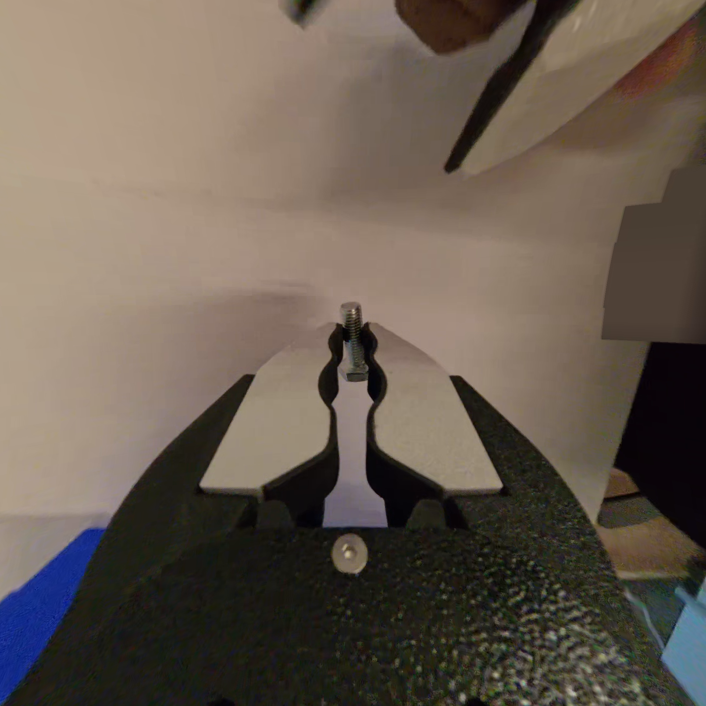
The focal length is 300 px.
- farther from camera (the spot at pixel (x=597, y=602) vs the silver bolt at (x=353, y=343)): the silver bolt at (x=353, y=343)
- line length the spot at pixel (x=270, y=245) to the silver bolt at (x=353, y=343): 97 mm
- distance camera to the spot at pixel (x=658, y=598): 1463 mm
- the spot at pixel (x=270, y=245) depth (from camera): 189 mm
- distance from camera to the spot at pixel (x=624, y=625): 45 mm
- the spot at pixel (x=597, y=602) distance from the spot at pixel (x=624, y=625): 4 mm
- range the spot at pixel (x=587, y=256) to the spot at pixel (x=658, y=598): 2234 mm
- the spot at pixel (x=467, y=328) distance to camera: 218 mm
